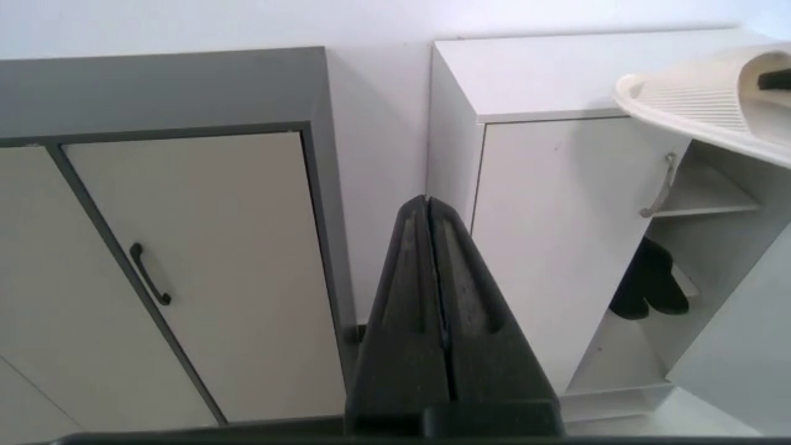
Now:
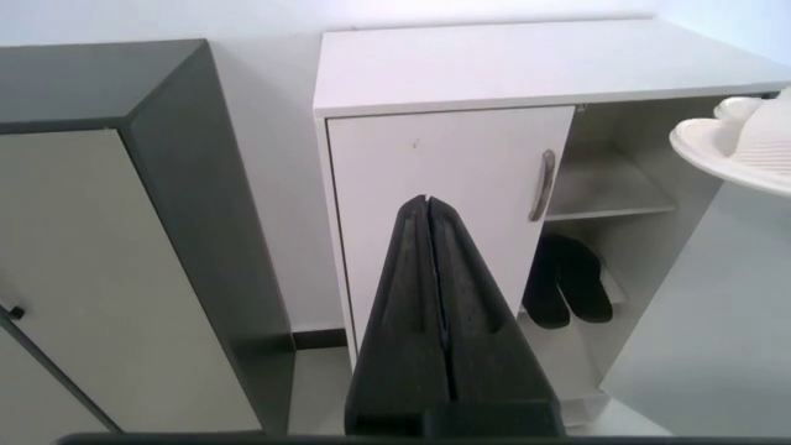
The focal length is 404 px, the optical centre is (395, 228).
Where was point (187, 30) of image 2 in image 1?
[306, 38]
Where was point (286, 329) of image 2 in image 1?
[354, 322]
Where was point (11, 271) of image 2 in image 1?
[166, 260]
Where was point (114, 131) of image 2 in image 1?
[296, 134]
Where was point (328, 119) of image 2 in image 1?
[487, 124]
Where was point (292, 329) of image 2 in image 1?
[357, 322]
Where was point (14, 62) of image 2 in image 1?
[166, 69]
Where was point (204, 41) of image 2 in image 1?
[323, 49]
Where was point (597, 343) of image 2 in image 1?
[662, 334]
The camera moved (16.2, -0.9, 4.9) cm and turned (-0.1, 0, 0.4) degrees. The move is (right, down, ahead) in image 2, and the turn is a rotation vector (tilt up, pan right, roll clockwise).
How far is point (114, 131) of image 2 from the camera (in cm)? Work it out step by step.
In image 1: (296, 134)
Lens distortion: small
Without the rotation = (296, 134) rotated by (0.1, 0, -0.4) degrees = (295, 134)
Disparity in x = 295 − 114 = 181 px
Pixels from centre = 295 − 395 = -100 px
Depth = (focal length × move right − pixels from centre × move ahead) / disparity = (404 × 16.2 − (-100) × 4.9) / 181 = (6544.8 − (-490)) / 181 = 7034.8 / 181 = 38.9 cm
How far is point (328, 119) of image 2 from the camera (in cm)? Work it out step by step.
In image 1: (487, 124)
Lens distortion: small
Without the rotation = (487, 124) rotated by (0.1, 0, -0.4) degrees = (486, 123)
Disparity in x = 486 − 328 = 158 px
Pixels from centre = 486 − 395 = 91 px
Depth = (focal length × move right − pixels from centre × move ahead) / disparity = (404 × 16.2 − 91 × 4.9) / 158 = (6544.8 − 445.9) / 158 = 6098.9 / 158 = 38.6 cm
